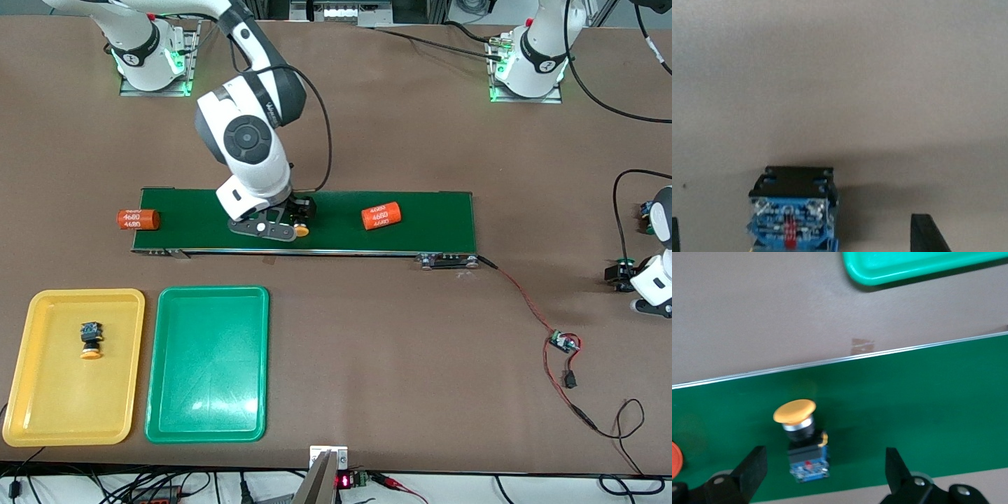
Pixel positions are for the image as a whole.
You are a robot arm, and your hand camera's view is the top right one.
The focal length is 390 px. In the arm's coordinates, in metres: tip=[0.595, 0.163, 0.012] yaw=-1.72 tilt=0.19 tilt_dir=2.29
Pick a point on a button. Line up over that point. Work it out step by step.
Button: at (790, 224)
Where the gripper would land: (797, 224)
Gap right in the image ≈ -0.002 m
Gap up in the image ≈ 0.003 m
Image right, in the arm's axes = (cos(yaw), sin(yaw)) = (cos(-1.72), sin(-1.72)) = (-0.149, -0.989)
Image up, in the arm's axes = (-sin(yaw), cos(yaw)) = (0.989, -0.149)
Move = gap right · image right + gap up · image up = -0.002 · (-0.149, -0.989) + 0.003 · (0.989, -0.149) = (0.003, 0.002) m
Goal = tip + move = (0.595, 0.163) + (0.003, 0.002) = (0.598, 0.165) m
Distance to move = √(0.003² + 0.002²) = 0.004 m
Lined up before the move (within 0.02 m)? 0.004 < 0.02, so yes
